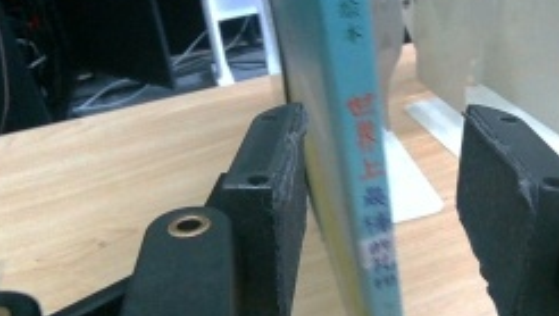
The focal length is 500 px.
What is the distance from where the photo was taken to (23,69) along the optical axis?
1.40 m

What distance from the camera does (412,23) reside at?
39.8cm

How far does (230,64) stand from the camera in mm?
2074

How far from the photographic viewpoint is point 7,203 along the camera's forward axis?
39.3cm

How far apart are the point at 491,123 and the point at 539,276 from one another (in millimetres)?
31

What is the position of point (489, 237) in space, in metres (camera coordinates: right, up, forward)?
(0.038, -0.015, 0.087)

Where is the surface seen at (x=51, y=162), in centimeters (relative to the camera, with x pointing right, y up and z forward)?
(-18.7, -0.3, 43.4)

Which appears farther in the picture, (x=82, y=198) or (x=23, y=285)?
(x=82, y=198)

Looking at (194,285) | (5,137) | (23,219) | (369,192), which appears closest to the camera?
(194,285)

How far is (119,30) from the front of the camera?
1.73 metres

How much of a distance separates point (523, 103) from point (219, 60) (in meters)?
1.61

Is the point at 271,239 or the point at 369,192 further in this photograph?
the point at 369,192

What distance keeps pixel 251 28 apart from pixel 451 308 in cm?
211.8

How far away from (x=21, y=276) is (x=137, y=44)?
1482 millimetres

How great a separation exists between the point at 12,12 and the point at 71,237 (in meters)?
1.66

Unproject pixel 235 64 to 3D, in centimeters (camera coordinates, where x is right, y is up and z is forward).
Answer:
(-17.7, 38.9, 207.0)

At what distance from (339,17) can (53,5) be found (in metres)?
2.00

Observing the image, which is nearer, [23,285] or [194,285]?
[194,285]

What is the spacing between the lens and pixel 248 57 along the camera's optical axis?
2.10m

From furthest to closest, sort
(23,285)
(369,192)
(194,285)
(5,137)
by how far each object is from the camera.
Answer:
(5,137) → (23,285) → (369,192) → (194,285)

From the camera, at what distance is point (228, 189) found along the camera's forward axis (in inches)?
2.97

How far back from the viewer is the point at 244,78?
6.383 ft

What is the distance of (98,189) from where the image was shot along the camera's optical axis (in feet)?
1.28
